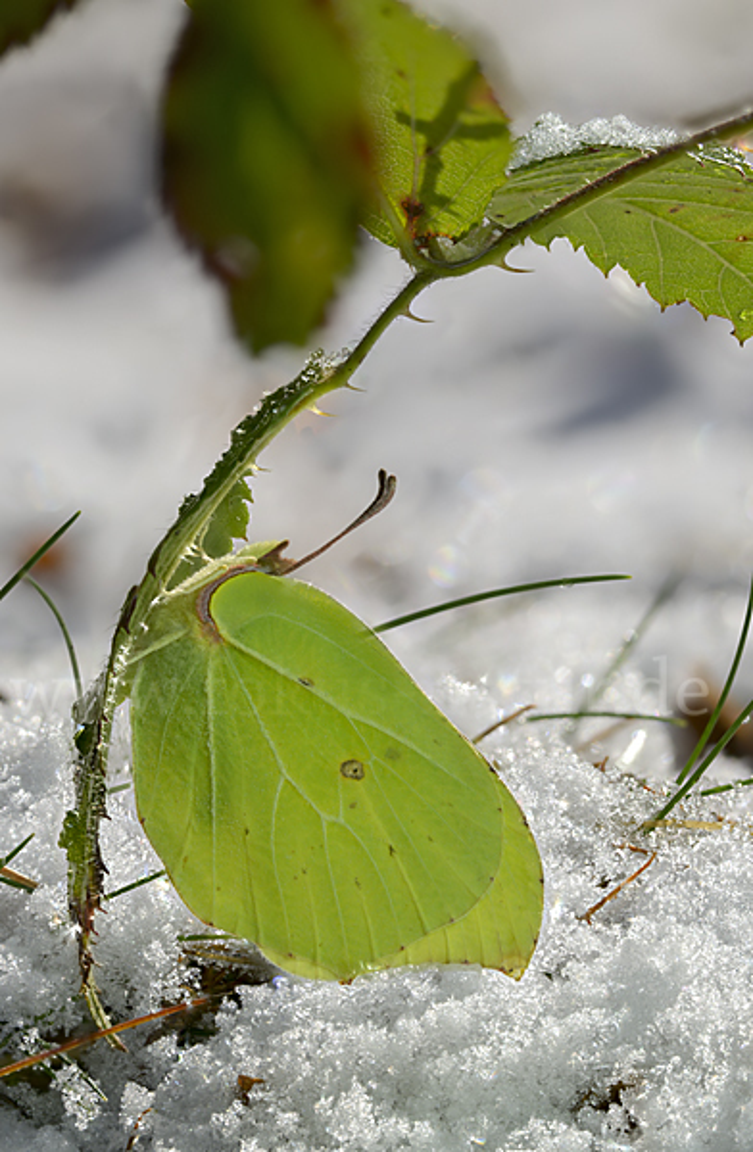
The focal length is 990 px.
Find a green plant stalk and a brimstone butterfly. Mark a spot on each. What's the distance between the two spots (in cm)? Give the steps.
Green plant stalk: pixel (152, 588), depth ≈ 6.1 cm
Brimstone butterfly: pixel (319, 784), depth ≈ 7.1 cm
Difference across the image ≈ 1.7 cm
Depth difference = 7.1 - 6.1 = 1.0 cm
Distance = √(difference across the image² + depth difference²) = √(1.7² + 1.0²) = 2.0 cm
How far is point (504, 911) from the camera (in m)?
0.072
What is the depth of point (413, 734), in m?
0.072
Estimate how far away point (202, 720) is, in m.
0.070
